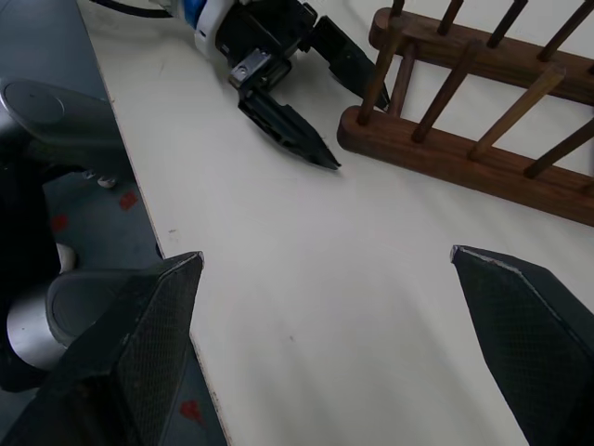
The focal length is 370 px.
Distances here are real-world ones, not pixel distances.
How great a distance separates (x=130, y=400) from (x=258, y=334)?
5.88 inches

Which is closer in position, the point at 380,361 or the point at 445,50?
the point at 380,361

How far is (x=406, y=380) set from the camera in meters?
0.20

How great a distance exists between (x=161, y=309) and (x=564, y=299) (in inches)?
3.06

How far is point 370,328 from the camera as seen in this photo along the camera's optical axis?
210 mm

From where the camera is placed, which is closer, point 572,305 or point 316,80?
point 572,305

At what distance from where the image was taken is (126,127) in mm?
258

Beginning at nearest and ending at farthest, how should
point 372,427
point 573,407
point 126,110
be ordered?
point 573,407
point 372,427
point 126,110

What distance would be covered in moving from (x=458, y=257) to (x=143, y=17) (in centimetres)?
29.9

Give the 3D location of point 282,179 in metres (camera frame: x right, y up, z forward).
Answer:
(-0.007, 0.028, 0.240)

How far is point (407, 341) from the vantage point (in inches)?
8.19

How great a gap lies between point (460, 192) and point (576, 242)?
0.261ft

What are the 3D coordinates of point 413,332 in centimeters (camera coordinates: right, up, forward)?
(6.9, -6.3, 21.0)

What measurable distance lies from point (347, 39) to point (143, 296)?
24.0cm

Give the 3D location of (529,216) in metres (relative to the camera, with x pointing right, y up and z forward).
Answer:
(0.156, 0.005, 0.240)

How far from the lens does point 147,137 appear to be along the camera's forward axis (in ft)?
0.83

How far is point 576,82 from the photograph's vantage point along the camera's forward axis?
0.904 ft

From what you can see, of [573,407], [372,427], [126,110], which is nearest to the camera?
[573,407]

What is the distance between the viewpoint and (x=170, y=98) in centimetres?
26.2

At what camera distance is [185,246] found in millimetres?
224

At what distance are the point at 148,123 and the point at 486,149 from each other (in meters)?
0.22

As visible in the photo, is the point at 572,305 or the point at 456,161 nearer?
the point at 572,305

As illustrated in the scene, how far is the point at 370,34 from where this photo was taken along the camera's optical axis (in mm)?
293
